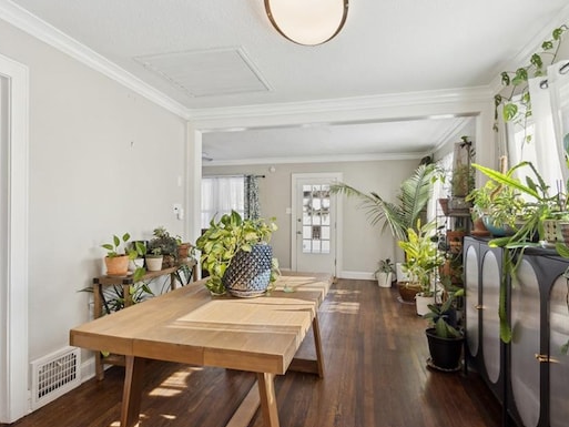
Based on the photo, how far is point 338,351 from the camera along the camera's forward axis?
2865mm

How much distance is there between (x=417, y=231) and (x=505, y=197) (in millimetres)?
3529

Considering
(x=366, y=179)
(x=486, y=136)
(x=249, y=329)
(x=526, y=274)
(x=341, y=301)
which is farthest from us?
(x=366, y=179)

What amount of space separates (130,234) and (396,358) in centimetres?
242

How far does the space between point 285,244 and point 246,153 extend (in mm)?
1871

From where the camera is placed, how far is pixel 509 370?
1.70 meters

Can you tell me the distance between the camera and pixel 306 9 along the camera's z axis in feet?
5.42

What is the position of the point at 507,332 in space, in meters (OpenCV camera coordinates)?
(1.01, 0.54, 1.55)

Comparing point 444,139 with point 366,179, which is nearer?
point 444,139

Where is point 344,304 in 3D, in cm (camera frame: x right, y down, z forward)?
(77, 118, 440)

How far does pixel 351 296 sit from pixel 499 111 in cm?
299

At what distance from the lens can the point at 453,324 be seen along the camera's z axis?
9.30 feet

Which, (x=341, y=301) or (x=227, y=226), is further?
(x=341, y=301)

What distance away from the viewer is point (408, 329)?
346cm

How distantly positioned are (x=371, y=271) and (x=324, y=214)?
4.32ft

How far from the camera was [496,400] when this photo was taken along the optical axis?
2121 millimetres

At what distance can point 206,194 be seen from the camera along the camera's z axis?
268 inches

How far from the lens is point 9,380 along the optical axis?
1825mm

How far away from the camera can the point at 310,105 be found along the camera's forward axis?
10.8ft

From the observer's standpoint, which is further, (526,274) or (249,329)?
(526,274)

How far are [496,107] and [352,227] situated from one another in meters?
3.63

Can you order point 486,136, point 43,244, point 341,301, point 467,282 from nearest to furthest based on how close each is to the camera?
point 43,244 < point 467,282 < point 486,136 < point 341,301

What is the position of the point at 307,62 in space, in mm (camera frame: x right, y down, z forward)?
(166, -1092, 2477)
